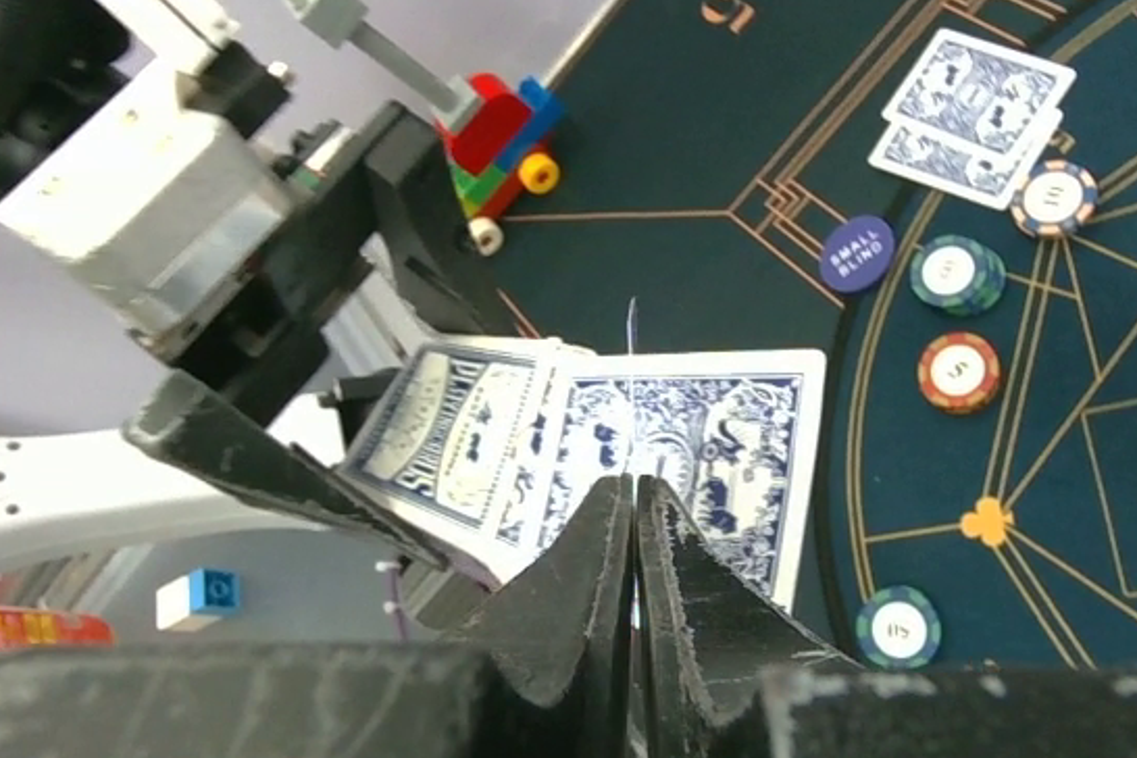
<question>For the shortest reach from an image edge to the top card located at (975, 92), should the arm enter from the left or right edge?
A) left
B) right</question>
<answer>B</answer>
<question>For a loop over y counting up from 0 in top-left-origin pixel coordinates, which is reached first, the top card located at (975, 92) or the red-orange chip located at (956, 367)?
A) the red-orange chip
B) the top card</question>
<answer>B</answer>
